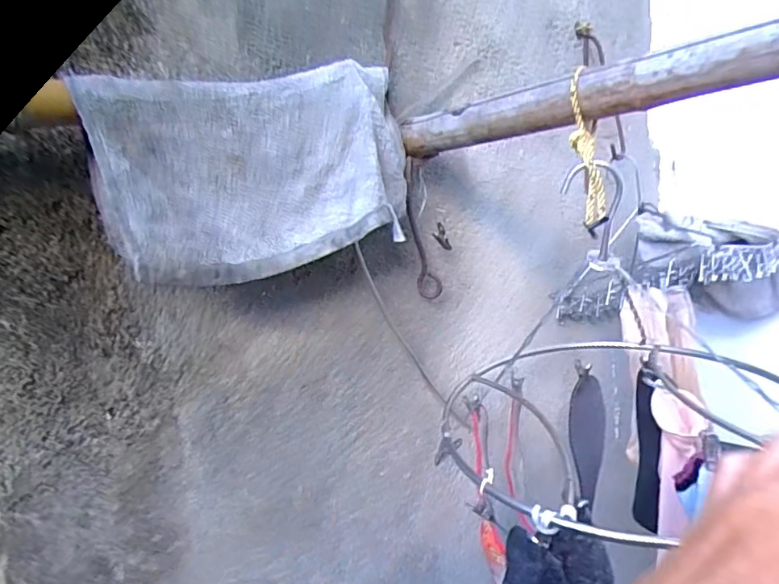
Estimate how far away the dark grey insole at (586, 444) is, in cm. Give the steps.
Endpoints: (586, 367), (586, 520)
True size ≈ 20.4 cm
Size in pixels = 520 − 367 = 153 px
Focal length ≈ 530 px
Distance from the camera = focal length × true size / size in pixels = 530 × 20.4 / 153 = 70.7 cm
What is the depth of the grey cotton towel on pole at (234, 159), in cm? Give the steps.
Endpoints: (91, 179), (405, 161)
True size ≈ 30.5 cm
Size in pixels = √((405 − 91)² + (179 − 161)²) = 315 px
Distance from the camera = focal length × true size / size in pixels = 530 × 30.5 / 315 = 51.3 cm
